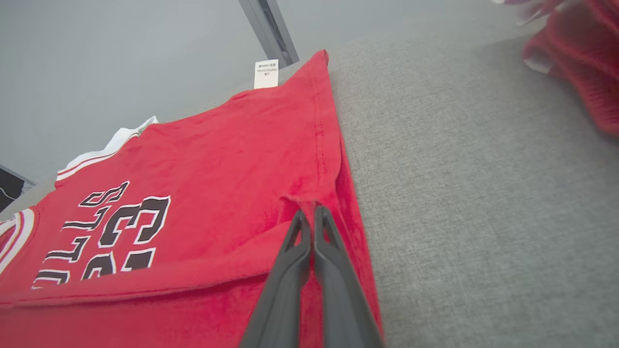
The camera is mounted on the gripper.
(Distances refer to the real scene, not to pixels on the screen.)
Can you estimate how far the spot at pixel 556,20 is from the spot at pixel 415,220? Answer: 13.6 cm
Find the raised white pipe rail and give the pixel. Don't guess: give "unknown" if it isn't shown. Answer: unknown
